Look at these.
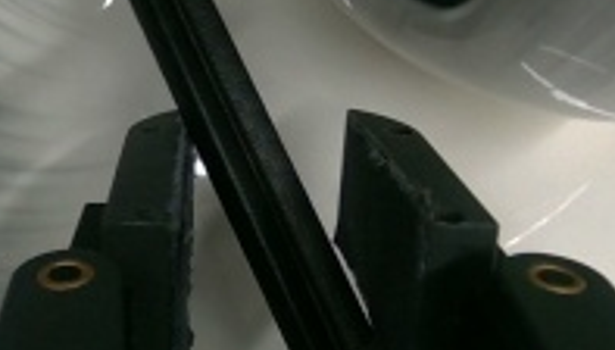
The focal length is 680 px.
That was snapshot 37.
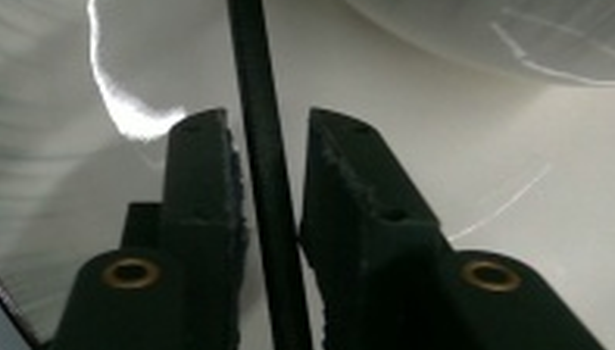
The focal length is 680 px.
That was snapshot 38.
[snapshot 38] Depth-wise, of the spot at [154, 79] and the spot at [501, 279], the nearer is the spot at [501, 279].
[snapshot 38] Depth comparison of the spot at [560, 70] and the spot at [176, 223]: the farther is the spot at [560, 70].
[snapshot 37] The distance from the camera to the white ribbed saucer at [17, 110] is 4.4 inches.
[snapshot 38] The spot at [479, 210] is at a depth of 5.4 inches.
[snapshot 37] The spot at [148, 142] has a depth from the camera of 3.5 inches.
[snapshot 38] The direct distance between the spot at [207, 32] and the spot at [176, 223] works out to 2.8 inches.
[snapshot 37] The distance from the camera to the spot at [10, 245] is 3.9 inches.
